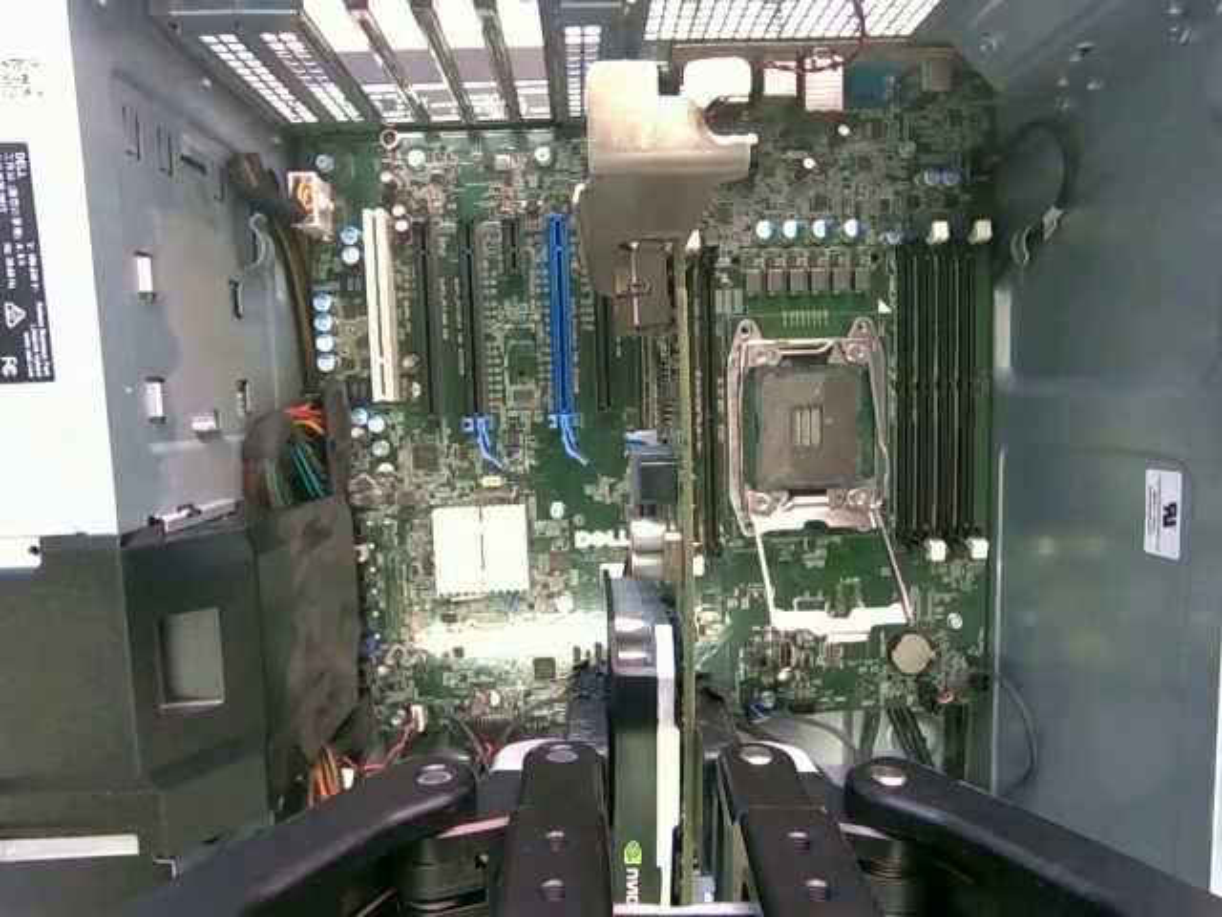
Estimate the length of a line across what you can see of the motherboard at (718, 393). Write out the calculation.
True size ≈ 30.4 cm
Endpoints: (351, 411), (990, 381)
Size in the image = sqrt((990 - 351)^2 + (411 - 381)^2) = 640 px
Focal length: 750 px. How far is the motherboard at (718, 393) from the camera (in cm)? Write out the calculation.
Depth = focal length * true size / size in the image = 750 * 30.4 / 640 = 35.6 cm
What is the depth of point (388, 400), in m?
0.341
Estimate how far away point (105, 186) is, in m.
0.214
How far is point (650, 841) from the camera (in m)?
0.128
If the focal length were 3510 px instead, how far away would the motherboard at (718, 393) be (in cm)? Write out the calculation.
Depth = focal length * true size / size in the image = 3510 * 30.4 / 640 = 166.7 cm
